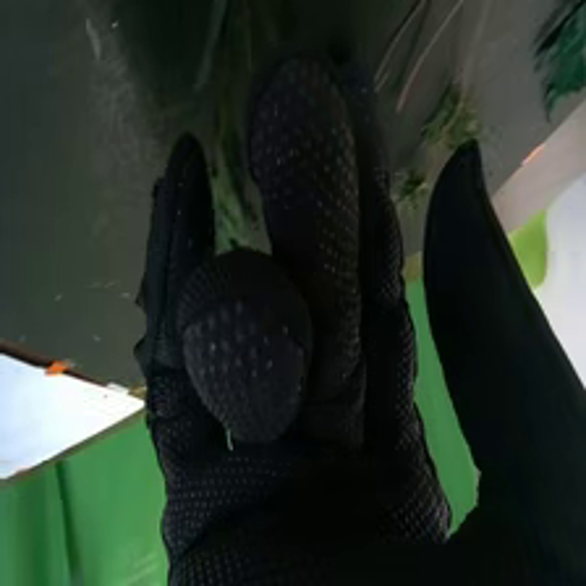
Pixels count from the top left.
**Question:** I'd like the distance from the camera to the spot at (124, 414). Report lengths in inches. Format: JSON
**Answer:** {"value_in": 14.7}

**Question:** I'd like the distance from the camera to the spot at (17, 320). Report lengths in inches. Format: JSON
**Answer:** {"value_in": 6.1}

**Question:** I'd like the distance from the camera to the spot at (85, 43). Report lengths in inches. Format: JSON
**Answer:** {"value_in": 3.2}

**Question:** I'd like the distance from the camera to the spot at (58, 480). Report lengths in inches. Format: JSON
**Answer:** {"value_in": 45.3}

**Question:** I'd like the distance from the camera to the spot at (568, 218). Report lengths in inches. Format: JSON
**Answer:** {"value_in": 92.7}

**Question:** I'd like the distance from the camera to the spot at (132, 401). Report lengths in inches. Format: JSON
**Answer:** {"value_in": 13.6}

